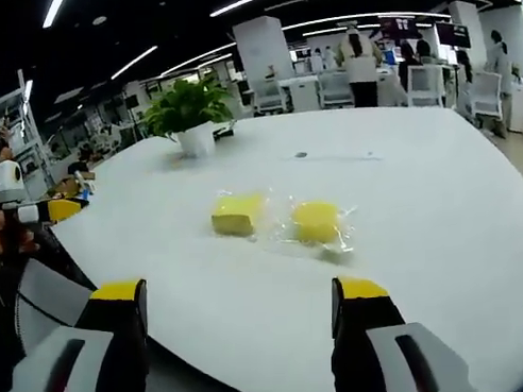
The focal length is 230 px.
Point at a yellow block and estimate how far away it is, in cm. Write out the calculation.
Pixel: (235, 216)
Endpoints: (212, 215), (259, 215)
Size in the image = 259 - 212 = 47 px
Physical size: about 9.2 cm
Distance from the camera = focal length * physical size / size in the image = 230 * 9.2 / 47 = 45.0 cm
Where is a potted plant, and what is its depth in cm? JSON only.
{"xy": [186, 109], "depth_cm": 81.0}
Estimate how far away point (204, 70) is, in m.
5.534
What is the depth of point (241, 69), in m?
5.444
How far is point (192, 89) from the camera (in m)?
0.809
